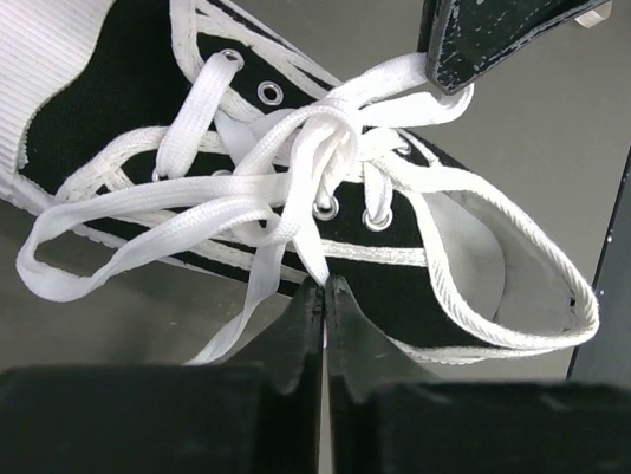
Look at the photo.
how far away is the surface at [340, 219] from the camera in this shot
~5.2 inches
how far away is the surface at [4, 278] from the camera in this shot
~6.1 inches
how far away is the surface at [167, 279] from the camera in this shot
~7.1 inches
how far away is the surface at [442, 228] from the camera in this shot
~7.8 inches
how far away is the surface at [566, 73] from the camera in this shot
~11.7 inches
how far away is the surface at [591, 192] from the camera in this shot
~12.3 inches
